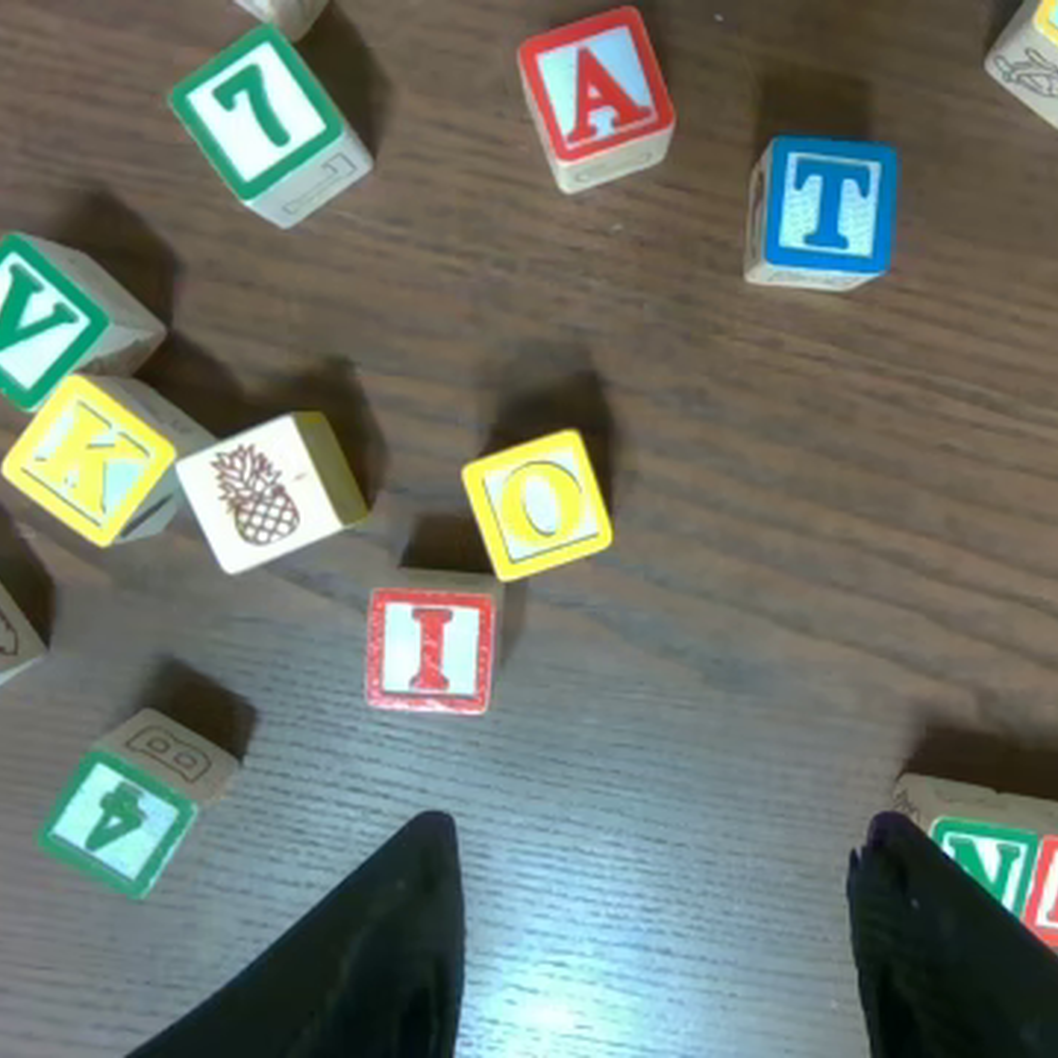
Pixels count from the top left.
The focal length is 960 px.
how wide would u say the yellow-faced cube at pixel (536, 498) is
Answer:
2.9 cm.
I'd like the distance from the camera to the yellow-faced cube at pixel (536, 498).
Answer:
22.8 cm.
